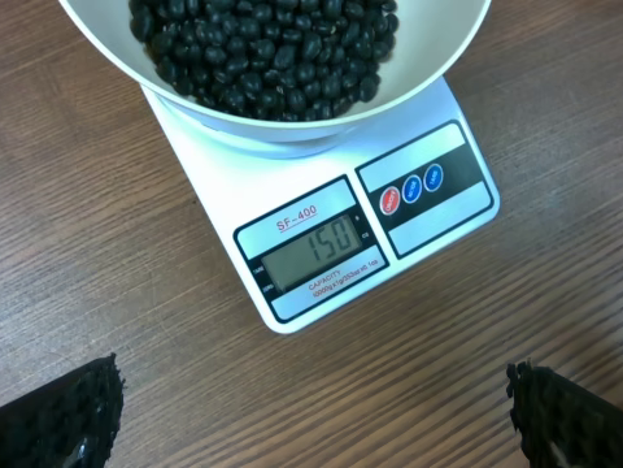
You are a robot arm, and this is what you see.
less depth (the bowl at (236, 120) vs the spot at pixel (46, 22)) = the bowl at (236, 120)
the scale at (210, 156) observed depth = 218 millimetres
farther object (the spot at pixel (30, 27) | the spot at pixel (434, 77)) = the spot at pixel (30, 27)
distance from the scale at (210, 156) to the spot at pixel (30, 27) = 129 millimetres
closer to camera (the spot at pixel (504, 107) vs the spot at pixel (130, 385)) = the spot at pixel (130, 385)
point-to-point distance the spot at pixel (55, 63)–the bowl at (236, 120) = 164 millimetres
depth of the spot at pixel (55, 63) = 236 millimetres
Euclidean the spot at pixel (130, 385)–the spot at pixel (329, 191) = 147 millimetres
